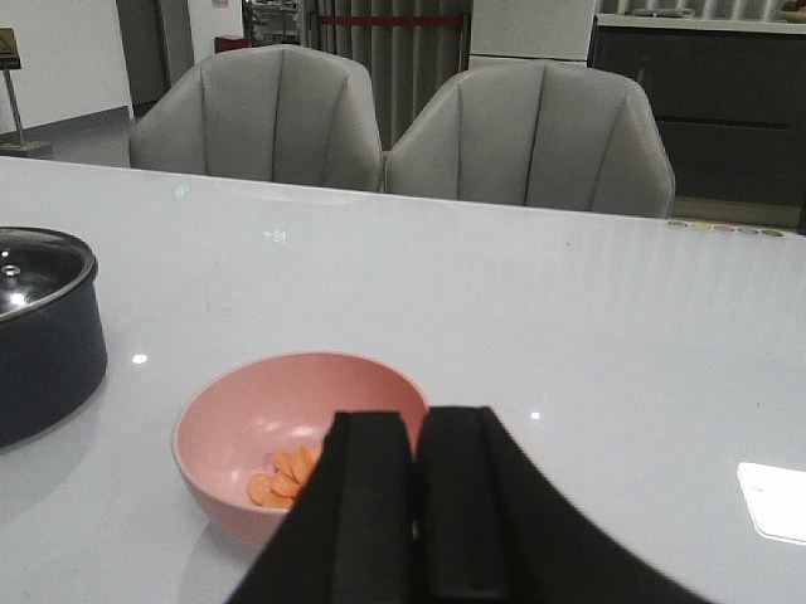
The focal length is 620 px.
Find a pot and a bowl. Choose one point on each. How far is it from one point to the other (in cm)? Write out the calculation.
Pot: pixel (52, 334), depth ~ 38.4 cm
Bowl: pixel (275, 403), depth ~ 40.2 cm
Difference across the image ~ 14.1 cm
Depth difference = 40.2 - 38.4 = 1.8 cm
Total distance = sqrt(difference across the image**2 + depth difference**2) = sqrt(14.1**2 + 1.8**2) = 14.2 cm
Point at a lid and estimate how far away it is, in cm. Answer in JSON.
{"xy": [45, 263], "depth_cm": 49.4}
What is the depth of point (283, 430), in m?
0.393
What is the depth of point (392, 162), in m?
1.086
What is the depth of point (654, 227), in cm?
80.0
